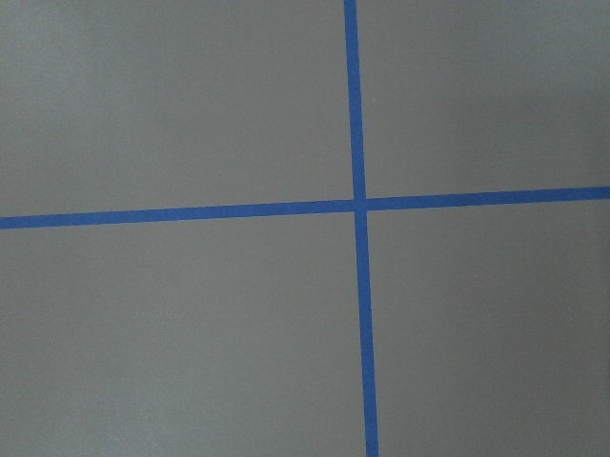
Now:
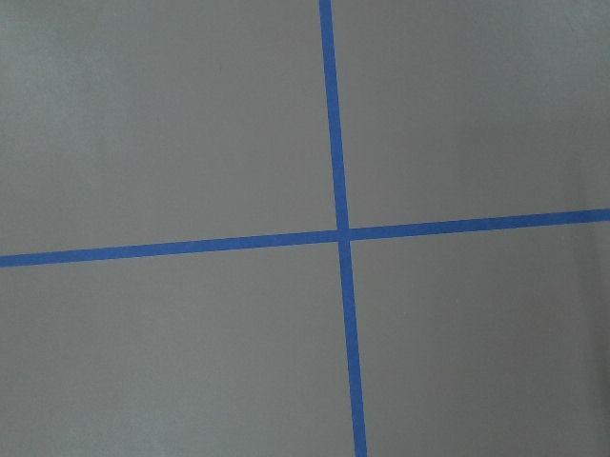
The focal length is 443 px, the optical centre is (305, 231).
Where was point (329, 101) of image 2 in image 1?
[349, 64]
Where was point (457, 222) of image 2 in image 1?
[477, 194]
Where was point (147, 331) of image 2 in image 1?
[153, 299]
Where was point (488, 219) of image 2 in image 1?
[510, 192]
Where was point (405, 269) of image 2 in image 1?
[423, 242]
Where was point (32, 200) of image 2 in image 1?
[35, 160]
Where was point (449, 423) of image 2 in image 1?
[462, 400]
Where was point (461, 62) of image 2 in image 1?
[488, 28]
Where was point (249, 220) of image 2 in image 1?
[262, 187]
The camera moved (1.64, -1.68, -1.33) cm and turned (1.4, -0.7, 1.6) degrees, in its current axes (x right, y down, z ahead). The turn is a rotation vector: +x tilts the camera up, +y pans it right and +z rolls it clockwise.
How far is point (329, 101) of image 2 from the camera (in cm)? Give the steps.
In image 1: (349, 64)
Lens distortion: small
Corrected for the turn = (349, 64) rotated by (-1.4, 0.7, -1.6) degrees = (350, 75)
Parallax in y = 75 − 101 = -26 px
Pixels from centre = 75 − 231 = -156 px
Depth = (focal length × move down − pixels from centre × move ahead) / parallax = (443 × (-1.68) − (-156) × (-1.33)) / (-26) = (-744.24 − 207.48) / (-26) = -951.72 / (-26) = 36.6 cm
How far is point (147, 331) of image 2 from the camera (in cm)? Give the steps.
In image 1: (153, 299)
Lens distortion: small
Corrected for the turn = (153, 299) rotated by (-1.4, 0.7, -1.6) degrees = (161, 314)
Parallax in y = 314 − 331 = -17 px
Pixels from centre = 314 − 231 = 83 px
Depth = (focal length × move down − pixels from centre × move ahead) / parallax = (443 × (-1.68) − 83 × (-1.33)) / (-17) = (-744.24 − (-110.39)) / (-17) = -633.85 / (-17) = 37.3 cm
